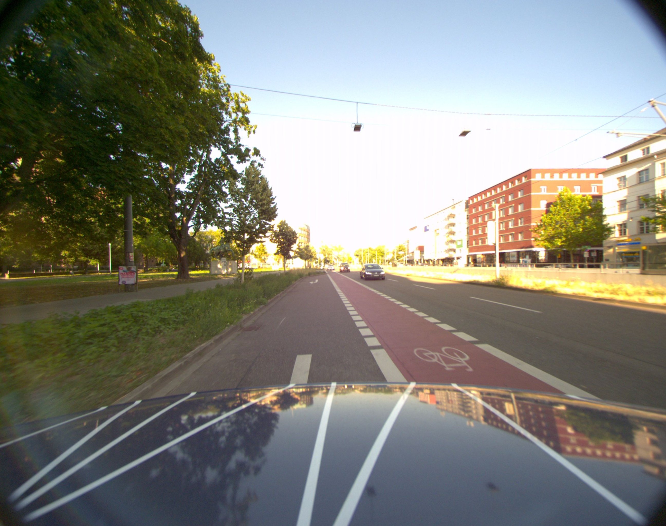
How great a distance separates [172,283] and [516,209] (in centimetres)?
6407

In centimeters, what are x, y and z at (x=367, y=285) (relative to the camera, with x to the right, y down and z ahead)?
(239, 142, 1673)

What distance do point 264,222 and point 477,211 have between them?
223 ft

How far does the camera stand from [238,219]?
47.0 ft

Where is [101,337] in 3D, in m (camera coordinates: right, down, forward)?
(-4.37, 1.35, 4.38)

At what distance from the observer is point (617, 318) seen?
6.13m

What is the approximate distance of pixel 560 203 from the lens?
113 feet

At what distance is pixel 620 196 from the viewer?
33.5 metres

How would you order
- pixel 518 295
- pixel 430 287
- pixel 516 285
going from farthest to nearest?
pixel 430 287 > pixel 516 285 > pixel 518 295

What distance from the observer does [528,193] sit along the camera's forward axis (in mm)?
48750

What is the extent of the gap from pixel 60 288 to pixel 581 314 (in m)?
24.7

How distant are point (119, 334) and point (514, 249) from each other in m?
65.7

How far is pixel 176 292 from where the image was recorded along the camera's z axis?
12.1 meters

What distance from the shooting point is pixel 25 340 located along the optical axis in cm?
398

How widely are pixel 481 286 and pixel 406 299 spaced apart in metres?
5.94

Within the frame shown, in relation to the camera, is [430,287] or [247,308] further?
[430,287]

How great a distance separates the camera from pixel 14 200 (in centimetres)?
982

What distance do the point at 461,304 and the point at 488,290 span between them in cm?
483

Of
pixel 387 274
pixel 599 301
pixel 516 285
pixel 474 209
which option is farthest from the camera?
pixel 474 209

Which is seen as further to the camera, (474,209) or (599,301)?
(474,209)

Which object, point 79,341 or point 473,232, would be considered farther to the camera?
point 473,232

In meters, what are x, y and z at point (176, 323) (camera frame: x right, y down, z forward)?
(-3.95, 1.44, 5.87)

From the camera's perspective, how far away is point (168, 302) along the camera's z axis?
861cm
